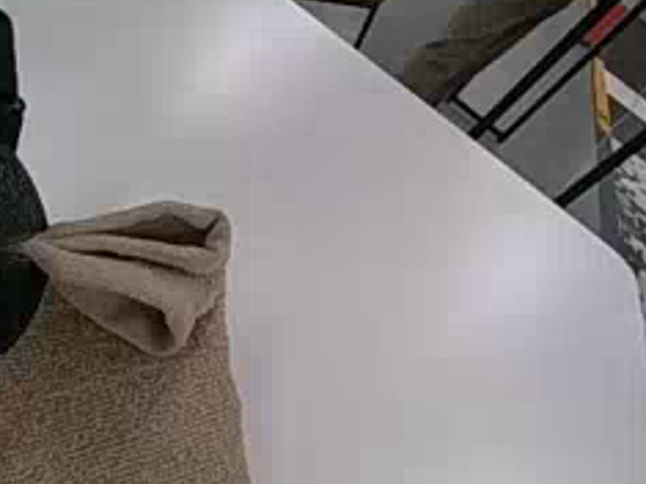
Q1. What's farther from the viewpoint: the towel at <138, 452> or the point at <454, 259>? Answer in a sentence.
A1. It would be the point at <454, 259>.

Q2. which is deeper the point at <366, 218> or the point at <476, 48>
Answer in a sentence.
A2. The more distant is the point at <476, 48>.

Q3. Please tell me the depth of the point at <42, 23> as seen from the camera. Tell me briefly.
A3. About 15.9 inches.

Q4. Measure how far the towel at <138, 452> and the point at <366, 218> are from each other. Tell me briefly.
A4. About 10.6 inches.

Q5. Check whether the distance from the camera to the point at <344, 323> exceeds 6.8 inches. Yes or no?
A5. yes

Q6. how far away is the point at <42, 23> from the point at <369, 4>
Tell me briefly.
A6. Around 64.8 inches, point to point.

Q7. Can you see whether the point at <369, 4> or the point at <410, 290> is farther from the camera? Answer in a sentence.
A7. It's the point at <369, 4>.

